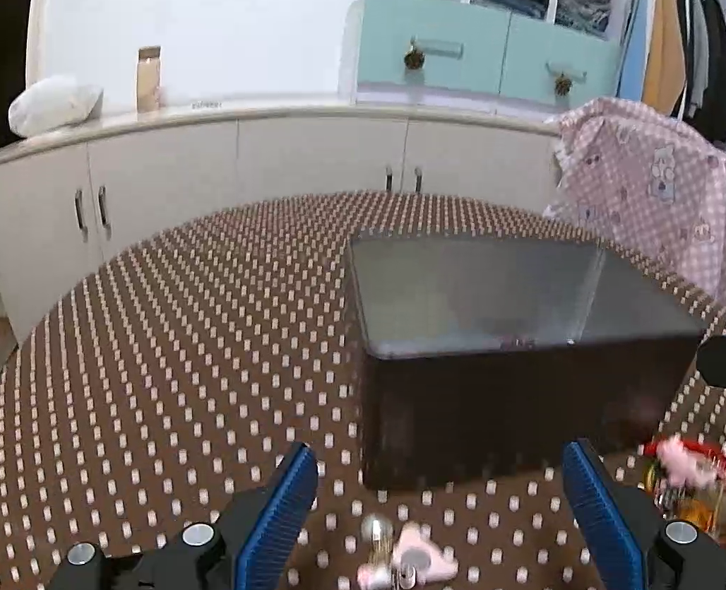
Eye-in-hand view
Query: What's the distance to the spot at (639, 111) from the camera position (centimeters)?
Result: about 91.2 cm
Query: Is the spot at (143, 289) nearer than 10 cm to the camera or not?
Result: no
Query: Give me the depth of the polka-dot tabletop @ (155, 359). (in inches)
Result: about 8.7 in
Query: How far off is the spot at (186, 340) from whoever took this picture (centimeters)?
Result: about 23.6 cm
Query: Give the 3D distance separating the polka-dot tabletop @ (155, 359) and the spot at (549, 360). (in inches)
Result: about 7.8 in
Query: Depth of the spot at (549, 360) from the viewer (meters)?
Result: about 0.129 m
